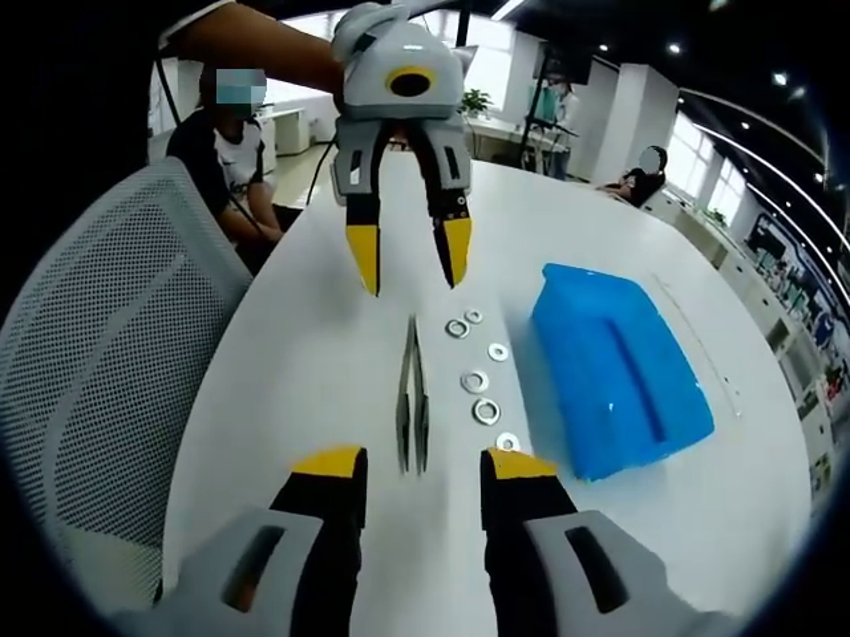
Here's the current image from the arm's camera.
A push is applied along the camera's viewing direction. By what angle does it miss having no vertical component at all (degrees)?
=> 45°
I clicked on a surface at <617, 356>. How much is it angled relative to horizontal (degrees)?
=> 3°
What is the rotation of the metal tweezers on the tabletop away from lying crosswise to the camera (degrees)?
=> 90°
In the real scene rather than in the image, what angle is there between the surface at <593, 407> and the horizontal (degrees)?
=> 86°
